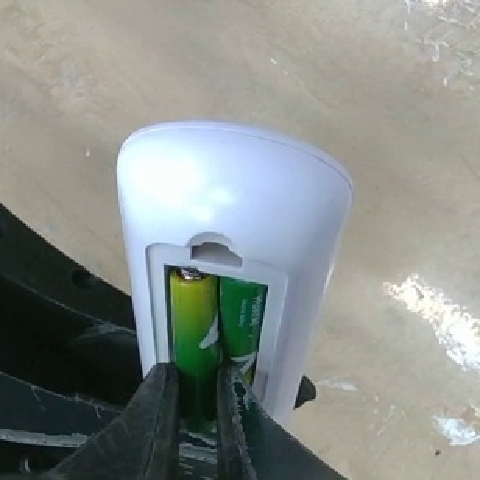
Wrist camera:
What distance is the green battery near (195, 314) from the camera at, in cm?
13.1
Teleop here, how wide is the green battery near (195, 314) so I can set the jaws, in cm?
1.1
